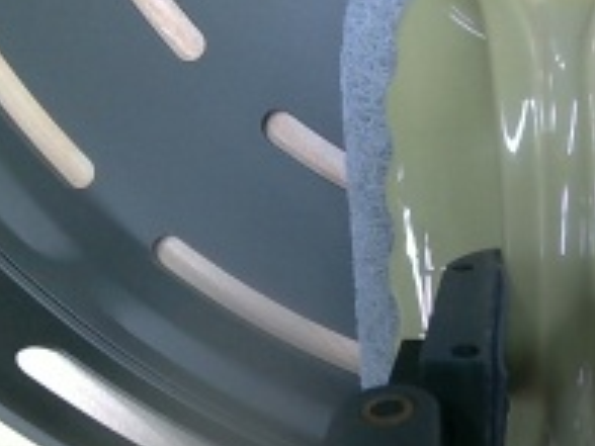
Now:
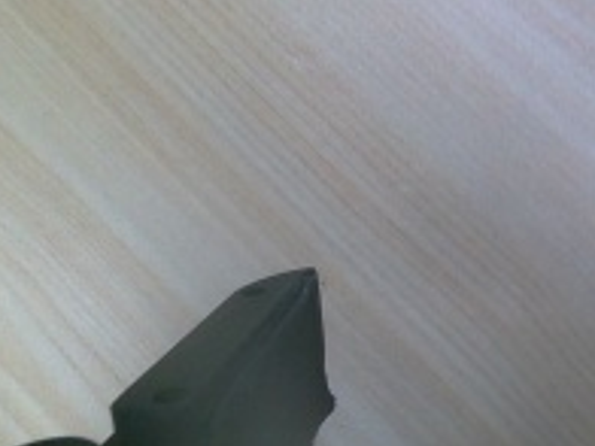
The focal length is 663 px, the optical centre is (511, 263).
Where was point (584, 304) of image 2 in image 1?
out of view
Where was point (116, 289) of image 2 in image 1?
out of view
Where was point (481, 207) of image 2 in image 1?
out of view
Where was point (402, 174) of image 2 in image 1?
out of view
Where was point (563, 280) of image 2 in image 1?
out of view
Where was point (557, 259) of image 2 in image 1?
out of view
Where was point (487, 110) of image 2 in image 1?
out of view
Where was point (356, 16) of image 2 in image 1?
out of view
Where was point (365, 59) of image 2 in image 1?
out of view
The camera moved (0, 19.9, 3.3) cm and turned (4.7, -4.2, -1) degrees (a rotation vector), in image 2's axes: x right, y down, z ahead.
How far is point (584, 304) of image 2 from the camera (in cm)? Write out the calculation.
Same point in image 1: out of view, so can't triangulate
Depth by eye ~ 13.8 cm
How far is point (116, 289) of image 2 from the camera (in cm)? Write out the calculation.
Same point in image 1: out of view, so can't triangulate
Depth by eye ~ 14.2 cm
